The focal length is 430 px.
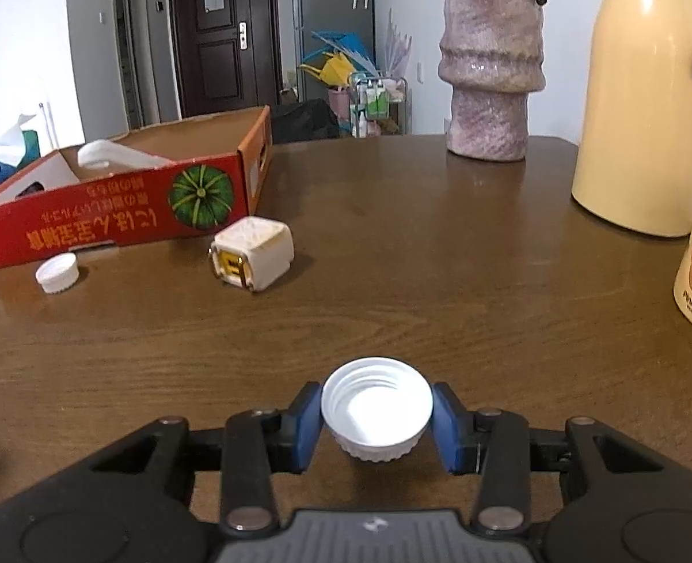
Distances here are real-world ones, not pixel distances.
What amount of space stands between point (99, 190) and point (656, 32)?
0.50 meters

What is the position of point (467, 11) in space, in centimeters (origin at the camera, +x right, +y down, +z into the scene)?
(13.4, -31.5, 41.2)

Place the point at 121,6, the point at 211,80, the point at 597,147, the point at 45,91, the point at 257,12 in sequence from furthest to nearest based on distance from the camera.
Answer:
1. the point at 211,80
2. the point at 257,12
3. the point at 121,6
4. the point at 45,91
5. the point at 597,147

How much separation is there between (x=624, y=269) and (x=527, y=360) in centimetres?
14.6

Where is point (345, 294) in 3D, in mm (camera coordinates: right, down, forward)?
(0, 8, 277)

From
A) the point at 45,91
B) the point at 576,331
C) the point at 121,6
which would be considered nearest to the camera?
the point at 576,331

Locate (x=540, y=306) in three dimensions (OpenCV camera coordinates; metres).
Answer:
(0.123, 0.015, 0.253)

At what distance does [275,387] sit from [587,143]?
36.0 cm

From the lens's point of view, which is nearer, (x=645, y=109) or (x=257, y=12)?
(x=645, y=109)

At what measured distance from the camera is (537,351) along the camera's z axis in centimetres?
22.0

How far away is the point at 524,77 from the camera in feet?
1.42

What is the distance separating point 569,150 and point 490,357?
491 millimetres

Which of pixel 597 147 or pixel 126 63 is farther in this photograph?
pixel 126 63

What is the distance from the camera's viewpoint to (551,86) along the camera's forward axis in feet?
2.50

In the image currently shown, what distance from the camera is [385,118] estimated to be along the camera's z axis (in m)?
1.92

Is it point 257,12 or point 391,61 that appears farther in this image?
point 257,12

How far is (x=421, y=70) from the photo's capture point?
167.7 centimetres

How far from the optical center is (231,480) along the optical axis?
6.7cm

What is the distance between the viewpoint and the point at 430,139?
0.60m

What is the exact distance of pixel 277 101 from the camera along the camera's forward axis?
4.41 meters

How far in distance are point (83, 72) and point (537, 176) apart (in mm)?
2982

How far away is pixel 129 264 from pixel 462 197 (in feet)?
1.03

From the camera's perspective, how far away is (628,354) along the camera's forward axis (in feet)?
0.68
